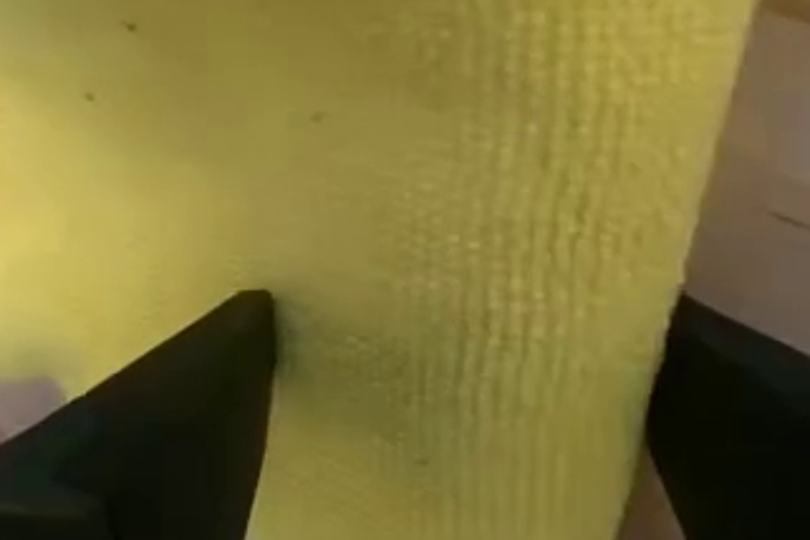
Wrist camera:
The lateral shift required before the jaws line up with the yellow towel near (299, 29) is 0.021m left.
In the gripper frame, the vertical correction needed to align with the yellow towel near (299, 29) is 0.039m up.
